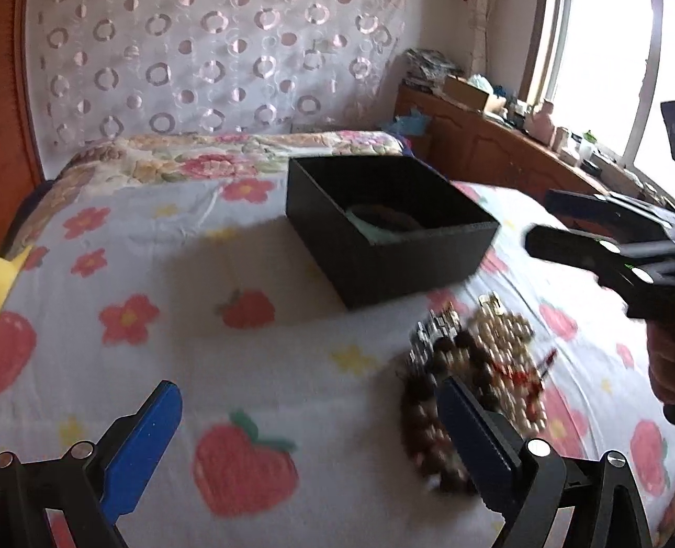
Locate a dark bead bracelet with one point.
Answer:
[431, 438]

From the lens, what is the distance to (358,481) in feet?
0.413

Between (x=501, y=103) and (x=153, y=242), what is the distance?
1.921 meters

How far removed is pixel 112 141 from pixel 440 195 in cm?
124.4

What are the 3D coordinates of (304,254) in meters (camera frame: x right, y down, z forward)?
(-0.025, -0.015, 0.245)

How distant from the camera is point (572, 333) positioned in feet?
0.757

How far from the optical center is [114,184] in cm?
75.4

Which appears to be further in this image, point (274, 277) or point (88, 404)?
point (274, 277)

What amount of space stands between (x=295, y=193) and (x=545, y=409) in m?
0.245

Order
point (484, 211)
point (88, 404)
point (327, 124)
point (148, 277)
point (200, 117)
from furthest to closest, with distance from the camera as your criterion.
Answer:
point (327, 124), point (200, 117), point (484, 211), point (148, 277), point (88, 404)

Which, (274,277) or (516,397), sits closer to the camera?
(516,397)

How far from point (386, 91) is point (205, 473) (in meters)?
2.327

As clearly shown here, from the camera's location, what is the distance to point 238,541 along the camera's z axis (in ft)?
0.310

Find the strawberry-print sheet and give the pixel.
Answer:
(248,475)

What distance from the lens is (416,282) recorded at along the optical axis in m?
0.216

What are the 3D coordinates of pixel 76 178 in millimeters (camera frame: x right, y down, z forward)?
(-828, -328, 750)

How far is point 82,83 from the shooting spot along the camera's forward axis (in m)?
1.160

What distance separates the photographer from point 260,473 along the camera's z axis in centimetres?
12.1

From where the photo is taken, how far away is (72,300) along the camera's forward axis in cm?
16.9
